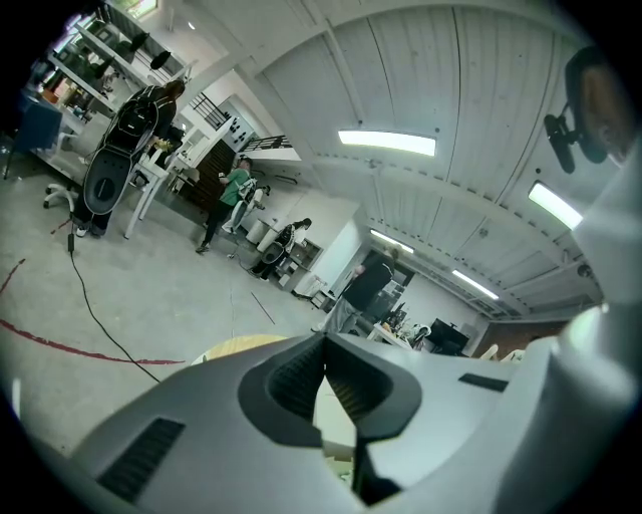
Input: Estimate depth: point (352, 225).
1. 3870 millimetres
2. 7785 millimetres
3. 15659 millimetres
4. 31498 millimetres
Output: 1
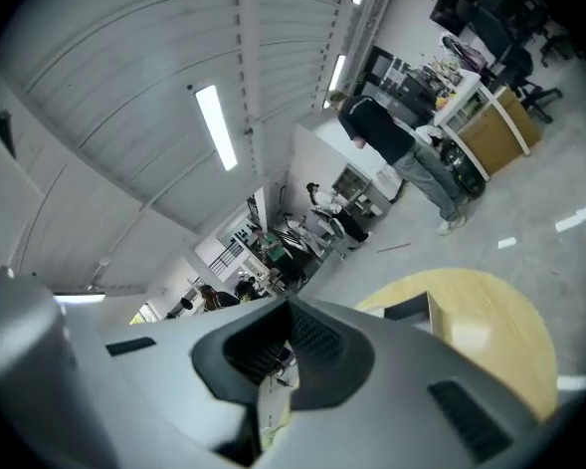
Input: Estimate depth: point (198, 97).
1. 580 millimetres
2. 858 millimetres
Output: 2
